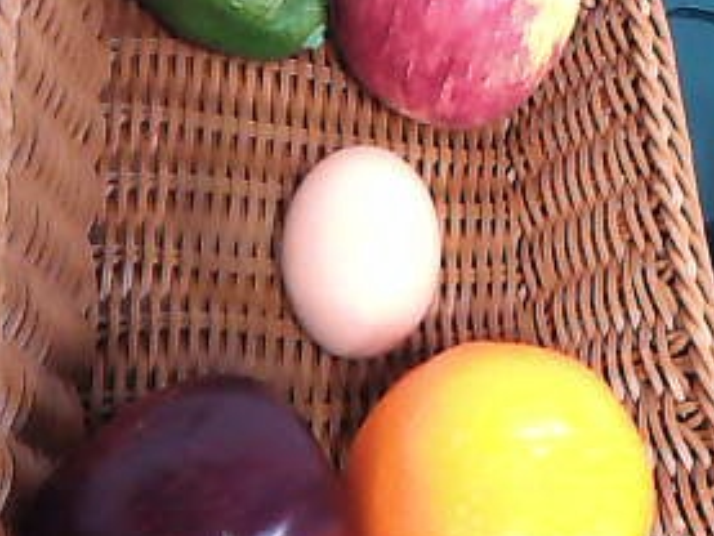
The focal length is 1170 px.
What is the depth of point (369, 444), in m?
0.285
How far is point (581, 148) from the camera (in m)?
0.367
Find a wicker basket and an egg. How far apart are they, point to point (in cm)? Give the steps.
Wicker basket: at (125, 163), depth ≈ 33.1 cm
Egg: at (359, 228), depth ≈ 31.0 cm
Difference in the image plane ≈ 7.1 cm
Depth difference = 33.1 - 31.0 = 2.1 cm
Total distance = √(difference in the image plane² + depth difference²) = √(7.1² + 2.1²) = 7.4 cm
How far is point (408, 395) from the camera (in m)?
0.287
